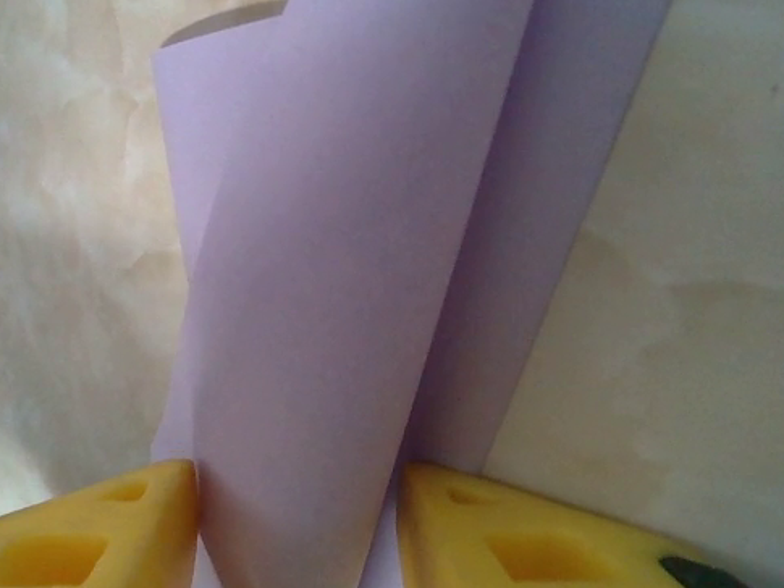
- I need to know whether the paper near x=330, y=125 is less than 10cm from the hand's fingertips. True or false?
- True
